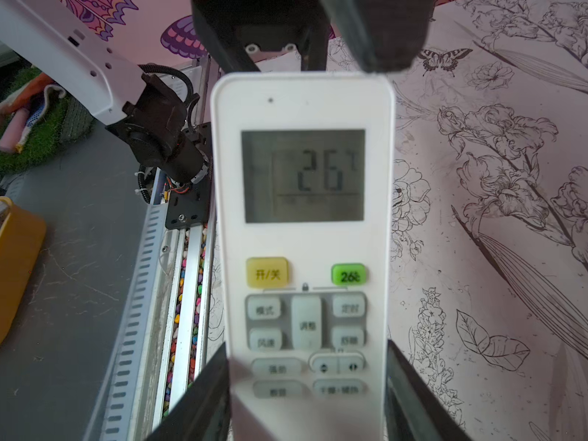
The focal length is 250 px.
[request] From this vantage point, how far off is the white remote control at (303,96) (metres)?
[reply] 0.071 metres.
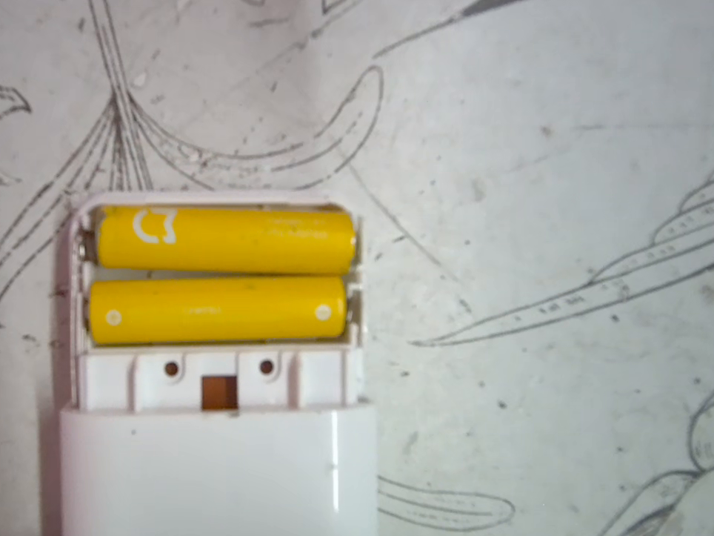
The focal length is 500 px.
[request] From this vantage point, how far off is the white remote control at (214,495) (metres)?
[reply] 0.074 metres.
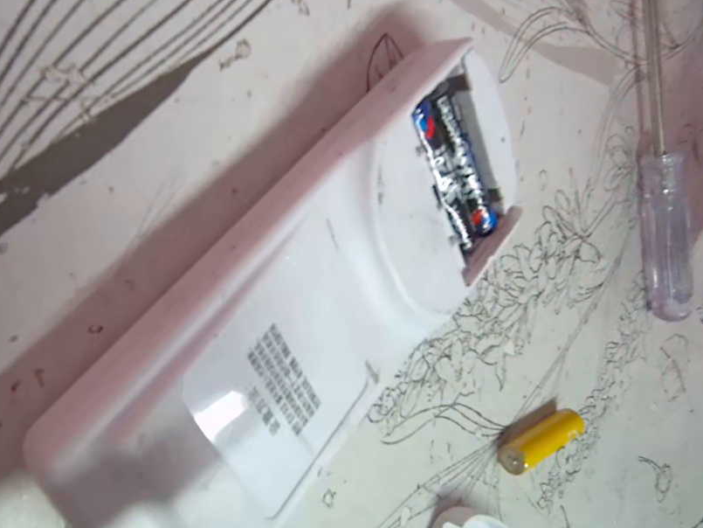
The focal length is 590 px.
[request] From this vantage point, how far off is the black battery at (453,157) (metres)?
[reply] 0.162 metres.
